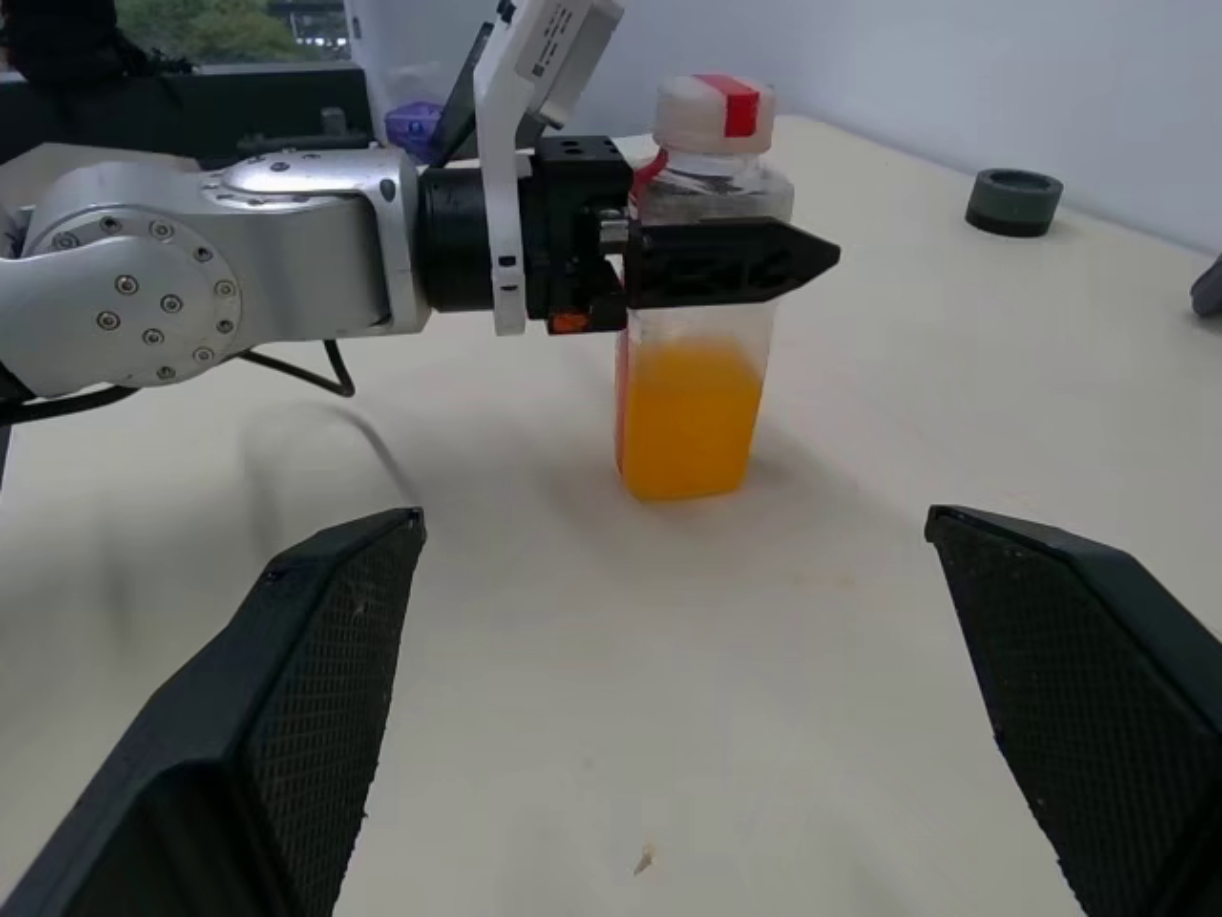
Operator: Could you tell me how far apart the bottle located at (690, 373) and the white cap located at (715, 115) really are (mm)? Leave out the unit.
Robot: 91
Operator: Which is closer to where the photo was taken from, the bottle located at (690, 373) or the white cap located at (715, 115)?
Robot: white cap
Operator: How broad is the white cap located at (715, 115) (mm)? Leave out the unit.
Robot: 25
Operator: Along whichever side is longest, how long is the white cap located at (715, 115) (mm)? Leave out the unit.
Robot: 37
